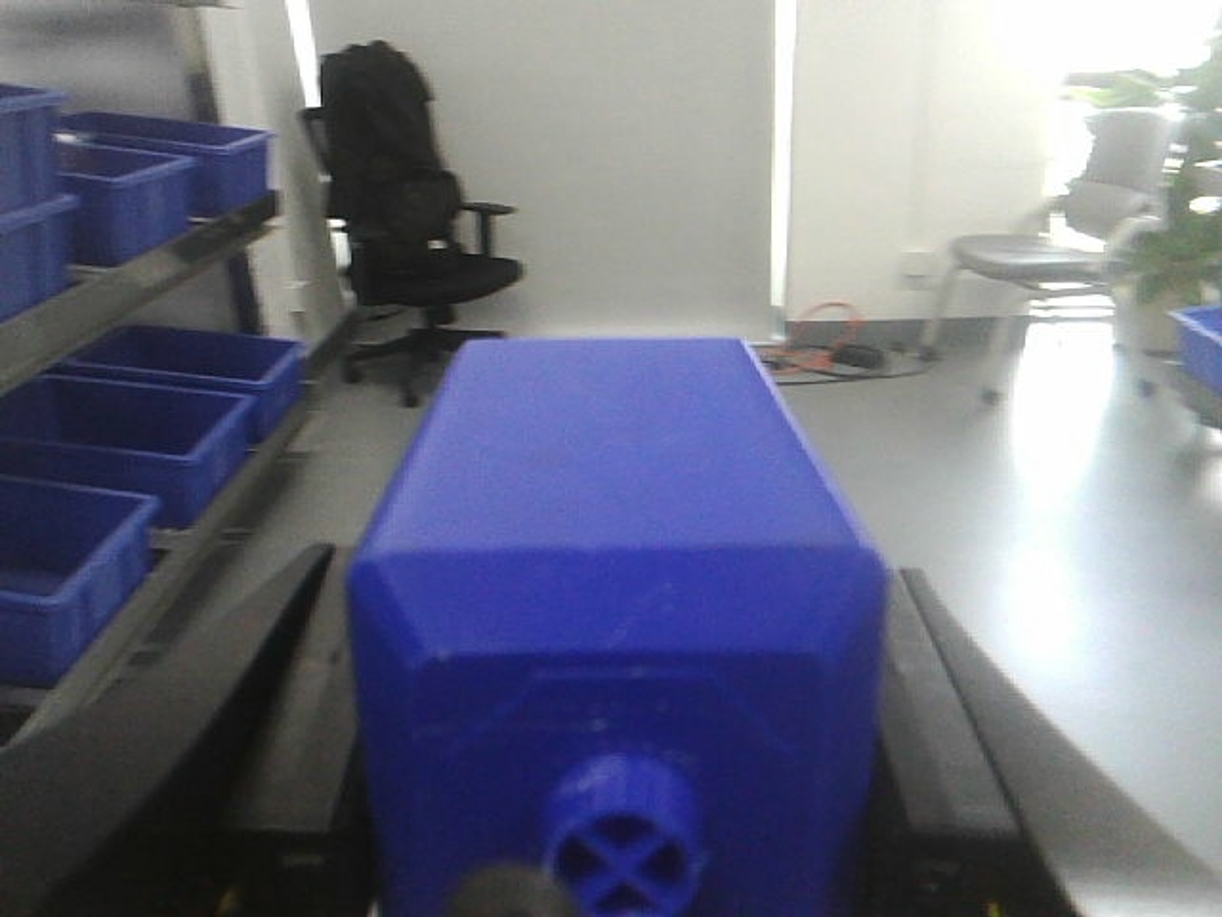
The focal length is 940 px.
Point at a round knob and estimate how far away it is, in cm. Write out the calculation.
Pixel: (615, 860)
Edge pixels: (547, 835), (699, 835)
Size in the image = 699 - 547 = 152 px
Real size ≈ 1.2 cm
Depth = focal length * real size / size in the image = 940 * 1.2 / 152 = 7.4 cm
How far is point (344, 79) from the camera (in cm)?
289.6
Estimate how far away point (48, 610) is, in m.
1.287
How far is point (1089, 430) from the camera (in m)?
2.667
